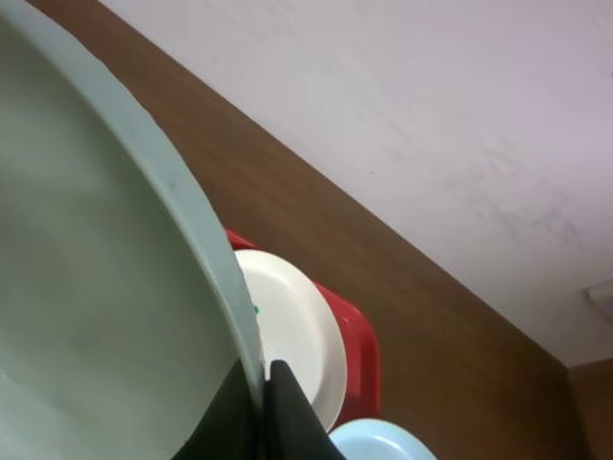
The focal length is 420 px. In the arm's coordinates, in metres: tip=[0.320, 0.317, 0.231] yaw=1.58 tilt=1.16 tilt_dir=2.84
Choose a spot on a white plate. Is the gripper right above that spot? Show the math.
White plate: at (302, 337)
Going straight down, the gripper lands: below the image
Error right in the image ≈ 0.217 m
Error up in the image ≈ 0.135 m
Image right, in the arm's axes = (cos(yaw), sin(yaw)) = (cos(1.58), sin(1.58)) = (-0.009, 1.000)
Image up, in the arm's axes = (-sin(yaw), cos(yaw)) = (-1.000, -0.009)
Move = error right × image right + error up × image up = 0.217 × (-0.009, 1.000) + 0.135 × (-1.000, -0.009) = (-0.137, 0.216) m
Goal = tip + move = (0.320, 0.317) + (-0.137, 0.216) = (0.183, 0.533) m
Length of the move = √((-0.137)² + 0.216²) = 0.256 m
Lined up (within 0.02 m)? 0.256 ≥ 0.02, so no
